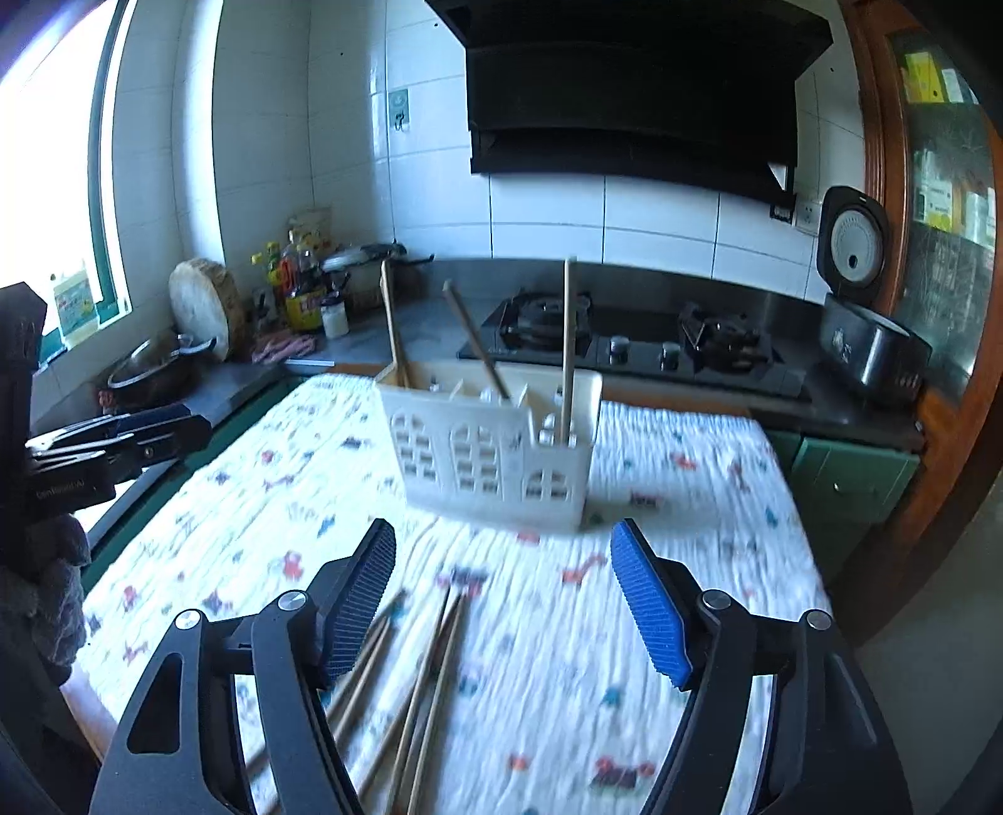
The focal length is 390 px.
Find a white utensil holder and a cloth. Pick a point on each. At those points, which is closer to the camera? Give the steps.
White utensil holder: pixel (475, 456), depth ≈ 32.9 cm
Cloth: pixel (562, 717), depth ≈ 21.1 cm
Comparison: 21.1 < 32.9
Closer to the camera: cloth
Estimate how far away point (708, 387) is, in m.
0.651
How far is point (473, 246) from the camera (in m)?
1.081
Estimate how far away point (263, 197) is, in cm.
87.1
